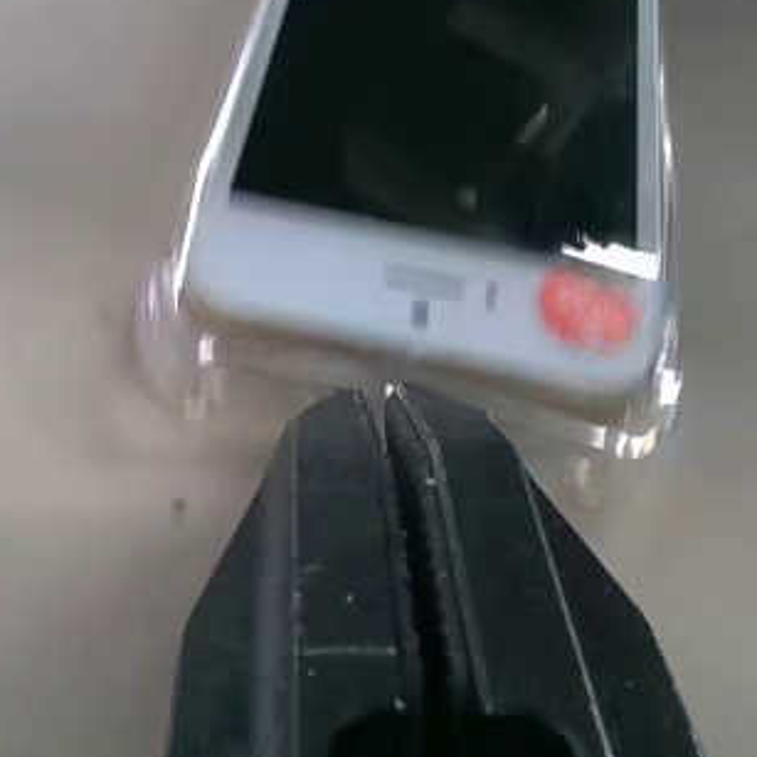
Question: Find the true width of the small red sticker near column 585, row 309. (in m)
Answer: 0.011 m

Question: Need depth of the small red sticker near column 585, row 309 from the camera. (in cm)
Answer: 10.8 cm

